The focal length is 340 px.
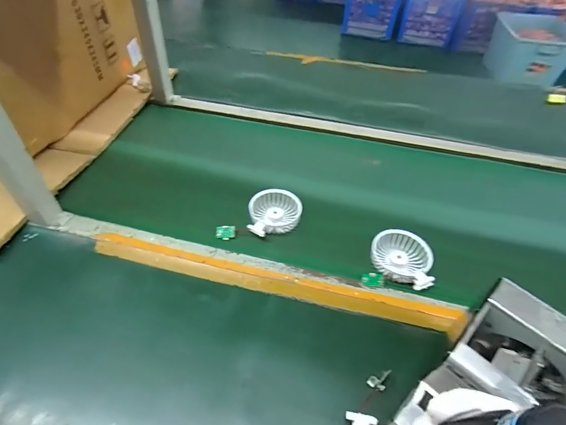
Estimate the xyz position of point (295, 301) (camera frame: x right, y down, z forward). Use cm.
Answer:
(1.7, 13.2, 50.6)

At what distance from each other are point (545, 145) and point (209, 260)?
939 millimetres

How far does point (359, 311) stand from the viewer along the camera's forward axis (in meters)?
0.501

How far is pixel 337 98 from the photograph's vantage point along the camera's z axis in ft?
3.737

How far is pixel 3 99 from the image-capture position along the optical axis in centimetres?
54.8

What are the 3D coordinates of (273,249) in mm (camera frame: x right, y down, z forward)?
(-30, 108, 994)

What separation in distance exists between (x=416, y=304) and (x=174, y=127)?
0.694m

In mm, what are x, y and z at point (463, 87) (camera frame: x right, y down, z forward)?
(520, -361, 1005)

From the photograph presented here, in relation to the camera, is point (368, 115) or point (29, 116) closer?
point (29, 116)

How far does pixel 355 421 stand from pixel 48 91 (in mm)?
772

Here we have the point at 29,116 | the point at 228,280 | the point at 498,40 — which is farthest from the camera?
the point at 498,40

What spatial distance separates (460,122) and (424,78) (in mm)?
169

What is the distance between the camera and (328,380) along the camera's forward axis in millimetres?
434

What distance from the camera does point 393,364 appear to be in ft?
1.458

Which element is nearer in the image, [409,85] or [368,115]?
[368,115]

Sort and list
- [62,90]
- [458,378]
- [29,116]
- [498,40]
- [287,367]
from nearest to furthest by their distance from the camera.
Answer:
[458,378] → [287,367] → [29,116] → [62,90] → [498,40]

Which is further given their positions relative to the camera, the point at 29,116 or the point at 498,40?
the point at 498,40

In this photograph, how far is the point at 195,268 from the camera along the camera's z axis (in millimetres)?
535

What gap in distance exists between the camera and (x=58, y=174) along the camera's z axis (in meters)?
0.637

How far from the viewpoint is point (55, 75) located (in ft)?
2.196

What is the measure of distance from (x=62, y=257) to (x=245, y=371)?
1.151 feet

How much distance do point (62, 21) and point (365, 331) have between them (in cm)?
79.1

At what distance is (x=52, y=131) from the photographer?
696 mm
